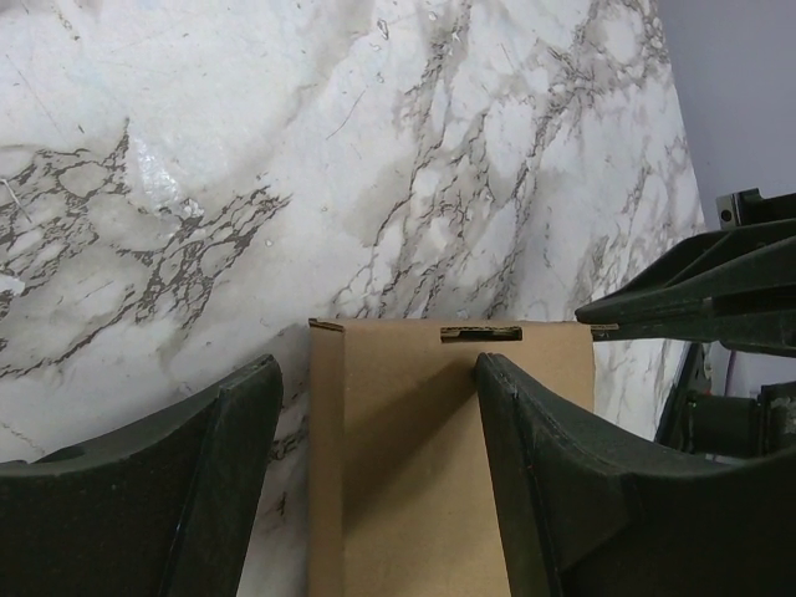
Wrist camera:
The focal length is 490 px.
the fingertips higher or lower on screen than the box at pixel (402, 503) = higher
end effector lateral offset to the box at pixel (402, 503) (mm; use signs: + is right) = 7
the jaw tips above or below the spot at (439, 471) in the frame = above
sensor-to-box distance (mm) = 137
